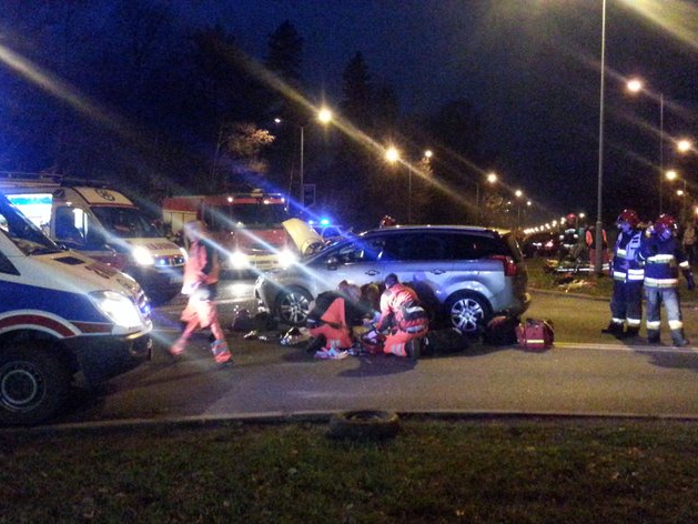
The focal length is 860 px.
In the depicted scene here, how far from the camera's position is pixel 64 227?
1734 cm

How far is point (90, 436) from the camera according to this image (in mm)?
7324

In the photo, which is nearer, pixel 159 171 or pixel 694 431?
pixel 694 431

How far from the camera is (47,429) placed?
7.50 meters

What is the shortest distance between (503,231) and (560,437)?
21.9 ft

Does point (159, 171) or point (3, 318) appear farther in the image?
point (159, 171)

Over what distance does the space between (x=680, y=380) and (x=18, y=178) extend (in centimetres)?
1363

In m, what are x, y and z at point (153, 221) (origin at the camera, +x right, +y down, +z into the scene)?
(-4.52, -0.94, 19.99)

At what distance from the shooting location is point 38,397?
310 inches

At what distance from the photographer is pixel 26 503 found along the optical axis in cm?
536

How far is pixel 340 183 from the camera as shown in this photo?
227 feet

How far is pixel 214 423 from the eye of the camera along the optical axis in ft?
25.2

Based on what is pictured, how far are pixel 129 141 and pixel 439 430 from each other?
42.9 metres

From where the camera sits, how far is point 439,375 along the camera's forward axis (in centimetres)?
1003

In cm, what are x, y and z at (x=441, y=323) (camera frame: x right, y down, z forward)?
(138, 92, 1290)

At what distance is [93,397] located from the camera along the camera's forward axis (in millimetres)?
9027

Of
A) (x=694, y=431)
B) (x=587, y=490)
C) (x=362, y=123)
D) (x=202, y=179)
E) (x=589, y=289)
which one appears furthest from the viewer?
(x=362, y=123)

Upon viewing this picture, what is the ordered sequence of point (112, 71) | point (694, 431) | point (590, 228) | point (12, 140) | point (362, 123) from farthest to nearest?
point (362, 123) → point (112, 71) → point (12, 140) → point (590, 228) → point (694, 431)

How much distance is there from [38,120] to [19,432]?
31777 millimetres

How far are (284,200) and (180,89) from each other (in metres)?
27.5

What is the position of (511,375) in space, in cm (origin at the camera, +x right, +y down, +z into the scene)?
(190, 133, 1009)

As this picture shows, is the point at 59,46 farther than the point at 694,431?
Yes

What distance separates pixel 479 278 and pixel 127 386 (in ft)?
17.9
